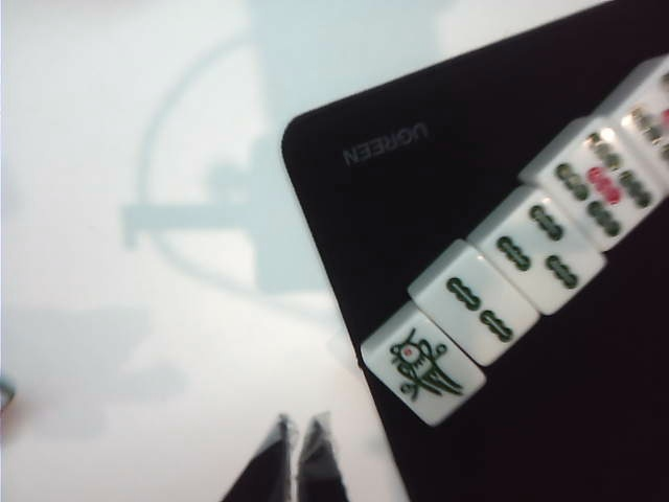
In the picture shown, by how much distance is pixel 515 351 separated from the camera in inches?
8.73

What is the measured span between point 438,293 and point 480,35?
0.342 ft

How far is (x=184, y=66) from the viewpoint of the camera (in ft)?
0.61

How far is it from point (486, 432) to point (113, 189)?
20.2 centimetres

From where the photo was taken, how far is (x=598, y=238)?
0.19m

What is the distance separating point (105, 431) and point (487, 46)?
0.24 meters

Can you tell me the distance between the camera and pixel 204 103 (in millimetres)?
191

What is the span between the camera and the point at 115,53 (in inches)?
7.25

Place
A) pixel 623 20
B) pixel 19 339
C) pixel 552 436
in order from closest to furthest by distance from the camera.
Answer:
pixel 623 20 < pixel 19 339 < pixel 552 436

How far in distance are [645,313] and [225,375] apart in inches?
7.73

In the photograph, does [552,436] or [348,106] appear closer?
[348,106]

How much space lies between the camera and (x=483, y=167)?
0.20 m

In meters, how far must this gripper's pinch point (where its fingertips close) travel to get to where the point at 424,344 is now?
0.11

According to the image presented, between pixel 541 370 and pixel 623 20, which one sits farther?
pixel 541 370

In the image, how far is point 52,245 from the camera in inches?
7.91

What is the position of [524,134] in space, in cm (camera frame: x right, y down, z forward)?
(7.5, -4.9, 19.8)

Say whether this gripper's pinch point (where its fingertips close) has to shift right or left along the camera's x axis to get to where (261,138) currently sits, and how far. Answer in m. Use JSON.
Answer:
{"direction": "left", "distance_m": 0.024}

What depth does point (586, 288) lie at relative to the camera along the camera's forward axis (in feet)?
0.71

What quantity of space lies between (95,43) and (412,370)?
0.18 metres

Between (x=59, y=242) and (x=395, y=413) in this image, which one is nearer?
(x=59, y=242)

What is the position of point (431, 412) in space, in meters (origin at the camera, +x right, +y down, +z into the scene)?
(0.037, 0.068, 0.202)

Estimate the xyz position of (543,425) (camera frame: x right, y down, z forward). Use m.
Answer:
(0.097, 0.084, 0.231)

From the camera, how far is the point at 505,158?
0.20 metres

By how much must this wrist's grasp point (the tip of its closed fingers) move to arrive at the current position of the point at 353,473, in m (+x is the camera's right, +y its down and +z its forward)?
(0.014, 0.071, 0.139)

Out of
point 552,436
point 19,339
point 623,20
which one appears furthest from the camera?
point 552,436

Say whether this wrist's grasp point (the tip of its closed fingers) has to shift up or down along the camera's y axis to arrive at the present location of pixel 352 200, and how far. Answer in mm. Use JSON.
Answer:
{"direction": "up", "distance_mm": 60}

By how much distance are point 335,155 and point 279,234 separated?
0.04 meters
